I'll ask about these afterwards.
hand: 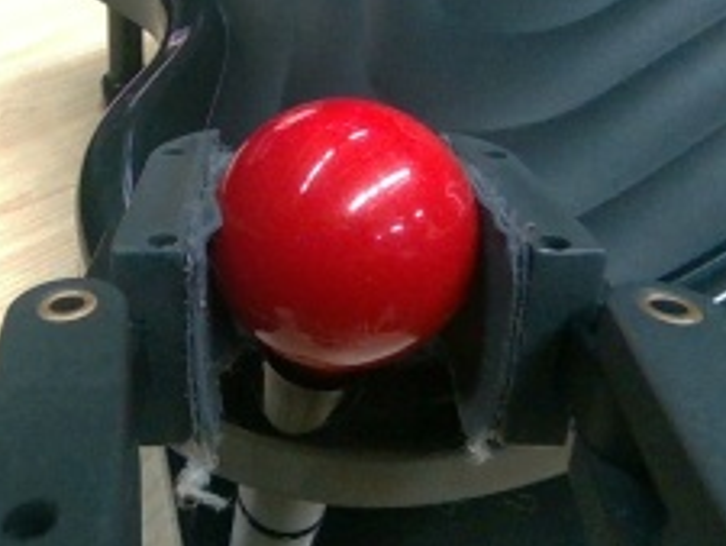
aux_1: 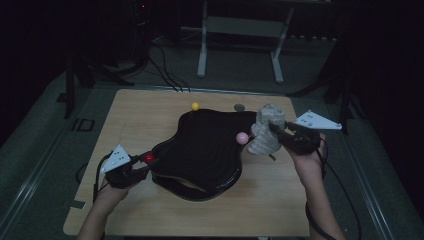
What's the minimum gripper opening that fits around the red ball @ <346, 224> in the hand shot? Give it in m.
Roughly 0.03m.
